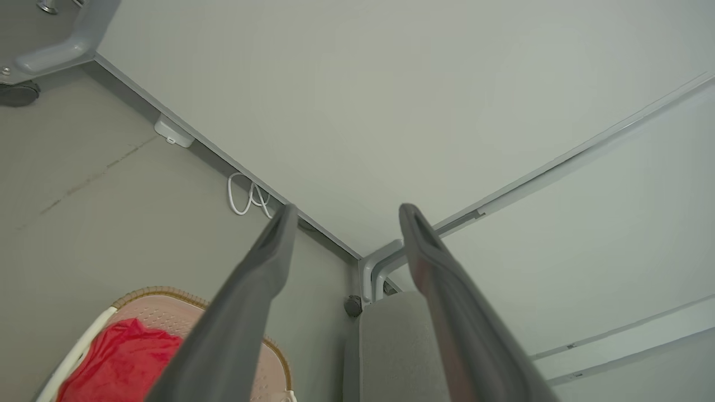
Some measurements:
Q1. I'm trying to figure out if the surface at column 427, row 381 or the surface at column 347, row 126 is closer to the camera. Which?
A1. the surface at column 427, row 381

Q2. the depth at the surface at column 414, row 382? Roughly is fine. Say it as you would aloud.
A2. fifty-two centimetres

Q3. I need to know: is the surface at column 326, row 271 nearer the camera than the surface at column 73, row 218 is?
A3. no

